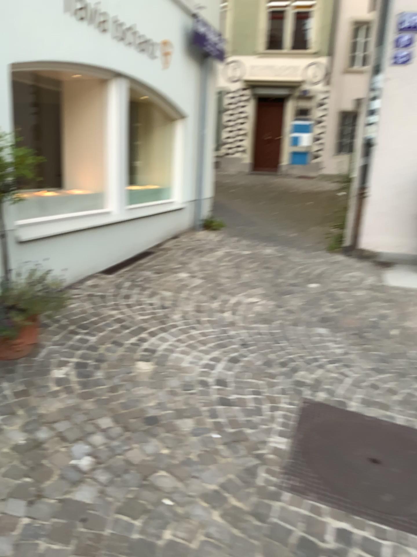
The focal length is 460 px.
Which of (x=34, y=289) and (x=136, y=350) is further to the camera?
(x=136, y=350)

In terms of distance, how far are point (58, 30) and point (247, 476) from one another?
131 inches

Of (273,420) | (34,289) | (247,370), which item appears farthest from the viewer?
(247,370)

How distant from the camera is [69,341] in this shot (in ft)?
9.97

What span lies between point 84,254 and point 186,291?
39.2 inches

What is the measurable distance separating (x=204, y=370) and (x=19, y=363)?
3.64 ft

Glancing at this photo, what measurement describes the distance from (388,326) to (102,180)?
121 inches

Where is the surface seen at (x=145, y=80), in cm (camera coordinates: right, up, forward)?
(-67, 204, 477)

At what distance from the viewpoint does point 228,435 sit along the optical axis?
2316 mm

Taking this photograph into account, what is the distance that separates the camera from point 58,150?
469 centimetres

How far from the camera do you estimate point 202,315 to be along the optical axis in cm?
372

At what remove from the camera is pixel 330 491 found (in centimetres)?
202

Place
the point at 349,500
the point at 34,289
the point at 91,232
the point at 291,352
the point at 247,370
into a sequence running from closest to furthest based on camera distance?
the point at 349,500 < the point at 34,289 < the point at 247,370 < the point at 291,352 < the point at 91,232

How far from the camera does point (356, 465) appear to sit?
2.20 m

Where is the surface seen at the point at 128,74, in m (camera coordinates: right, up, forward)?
(-0.78, 1.95, 4.42)

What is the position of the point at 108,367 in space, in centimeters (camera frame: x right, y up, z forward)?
(-62, -55, 280)

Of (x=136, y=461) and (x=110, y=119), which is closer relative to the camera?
(x=136, y=461)

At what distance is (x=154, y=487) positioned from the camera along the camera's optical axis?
6.33ft

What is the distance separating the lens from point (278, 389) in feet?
9.12

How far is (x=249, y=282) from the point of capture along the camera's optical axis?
179 inches

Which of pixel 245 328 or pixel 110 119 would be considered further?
pixel 110 119

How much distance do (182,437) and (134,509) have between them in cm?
50

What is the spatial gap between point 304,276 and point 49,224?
2.61 metres
